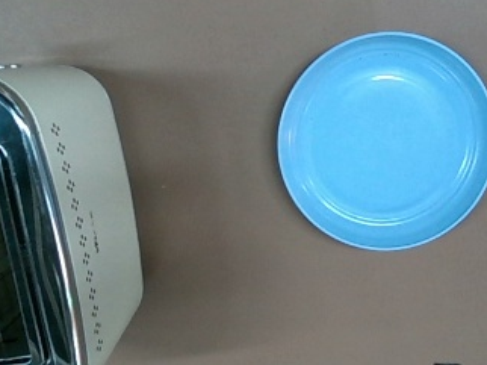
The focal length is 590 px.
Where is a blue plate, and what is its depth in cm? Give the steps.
Location: (387, 132)
Opposite edges: (387, 32), (387, 249)
Span in pixels = 249 - 32 = 217 px
True span ≈ 19.9 cm
Depth = focal length · true span / span in pixels = 590 · 19.9 / 217 = 54.1 cm
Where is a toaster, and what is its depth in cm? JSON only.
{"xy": [3, 155], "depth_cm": 36.2}
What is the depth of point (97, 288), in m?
0.425
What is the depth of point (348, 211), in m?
0.552
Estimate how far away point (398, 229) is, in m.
0.553
